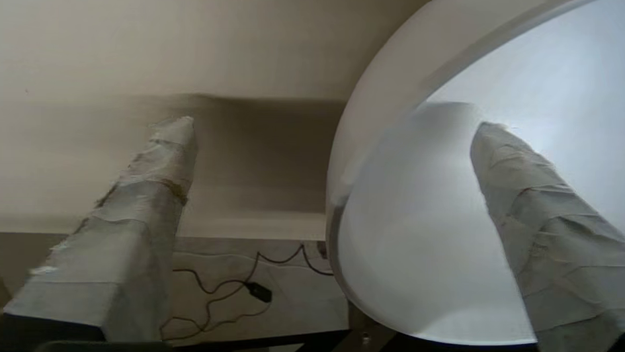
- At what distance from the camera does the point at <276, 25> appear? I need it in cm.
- It's roughly 12.1 cm from the lens.
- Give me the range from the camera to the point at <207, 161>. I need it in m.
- 0.156 m, roughly.
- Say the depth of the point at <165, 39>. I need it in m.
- 0.121 m or so.
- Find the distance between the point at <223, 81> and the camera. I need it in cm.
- Roughly 13.2 cm from the viewpoint.
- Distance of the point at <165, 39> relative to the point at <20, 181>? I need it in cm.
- I get 8.5 cm.
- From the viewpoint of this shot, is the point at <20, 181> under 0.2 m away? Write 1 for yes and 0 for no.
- 1
